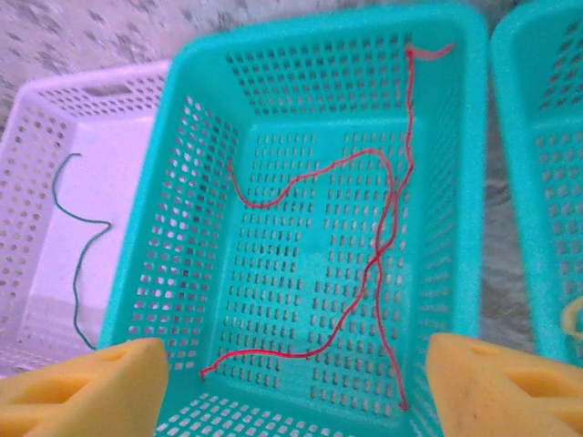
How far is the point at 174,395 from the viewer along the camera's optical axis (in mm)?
310

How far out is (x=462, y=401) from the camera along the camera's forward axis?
7.6 cm

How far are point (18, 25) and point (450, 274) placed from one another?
17.73 inches

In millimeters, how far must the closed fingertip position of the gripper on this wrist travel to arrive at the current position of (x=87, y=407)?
49

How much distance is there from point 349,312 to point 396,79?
8.16 inches

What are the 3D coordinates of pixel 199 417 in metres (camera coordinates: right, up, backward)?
(-0.077, -0.164, -0.291)

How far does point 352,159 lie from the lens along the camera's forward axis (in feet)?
1.154

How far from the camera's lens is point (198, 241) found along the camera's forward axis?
347 mm

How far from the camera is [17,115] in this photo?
438mm

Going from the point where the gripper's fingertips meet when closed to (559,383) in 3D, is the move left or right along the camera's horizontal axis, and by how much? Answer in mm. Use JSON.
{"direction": "right", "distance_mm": 50}

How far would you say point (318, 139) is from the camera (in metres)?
0.370

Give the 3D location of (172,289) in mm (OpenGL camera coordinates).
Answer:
(-109, -64, -321)

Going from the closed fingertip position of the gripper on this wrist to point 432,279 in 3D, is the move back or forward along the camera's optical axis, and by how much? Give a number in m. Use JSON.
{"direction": "forward", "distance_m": 0.164}

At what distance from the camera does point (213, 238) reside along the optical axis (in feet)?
1.191

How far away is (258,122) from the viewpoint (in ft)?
1.295

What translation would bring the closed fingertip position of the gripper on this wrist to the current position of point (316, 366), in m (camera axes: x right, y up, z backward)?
(0.020, -0.095, -0.219)

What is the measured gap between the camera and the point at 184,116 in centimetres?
32.9

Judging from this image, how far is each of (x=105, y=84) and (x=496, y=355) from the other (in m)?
0.461

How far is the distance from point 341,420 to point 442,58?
0.971 ft

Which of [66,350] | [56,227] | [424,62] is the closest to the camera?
[424,62]

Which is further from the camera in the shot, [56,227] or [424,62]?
[56,227]

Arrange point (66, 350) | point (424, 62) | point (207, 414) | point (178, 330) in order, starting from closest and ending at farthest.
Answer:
point (424, 62)
point (207, 414)
point (178, 330)
point (66, 350)

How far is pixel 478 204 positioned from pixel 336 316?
16.2 centimetres

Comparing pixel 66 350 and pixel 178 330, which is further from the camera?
pixel 66 350

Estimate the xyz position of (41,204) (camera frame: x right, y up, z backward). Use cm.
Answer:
(-33.4, 1.9, -46.8)

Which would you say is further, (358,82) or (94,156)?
(94,156)

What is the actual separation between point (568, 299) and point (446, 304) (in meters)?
0.122
